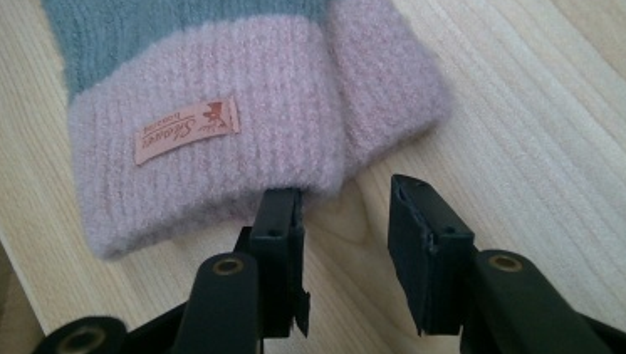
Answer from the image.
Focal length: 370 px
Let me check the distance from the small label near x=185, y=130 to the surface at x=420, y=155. roughly 7.7 centimetres
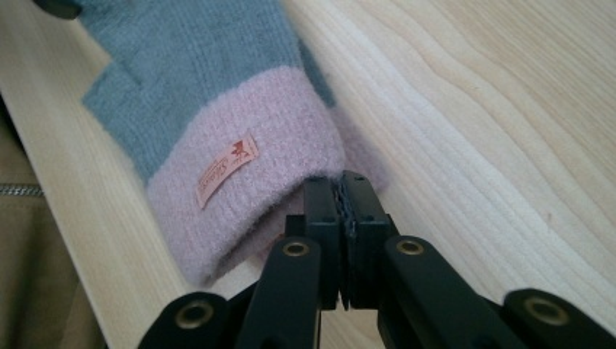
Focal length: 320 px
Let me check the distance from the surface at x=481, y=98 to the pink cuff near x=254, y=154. roughly 13.4 centimetres
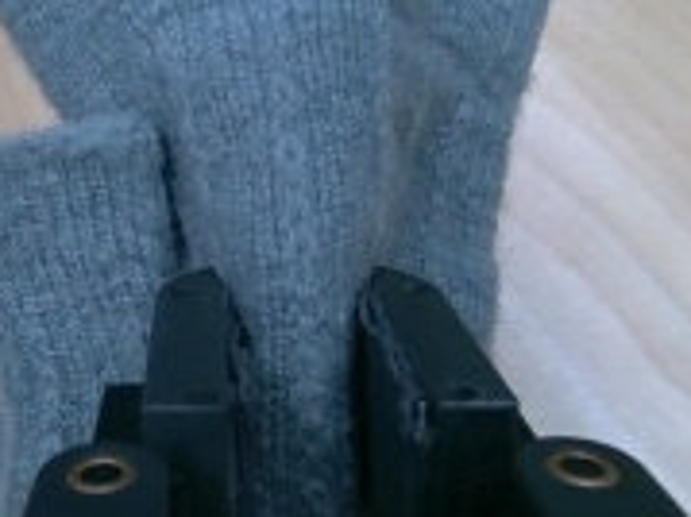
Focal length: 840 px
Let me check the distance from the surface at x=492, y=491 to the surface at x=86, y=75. roughly 8.9 centimetres
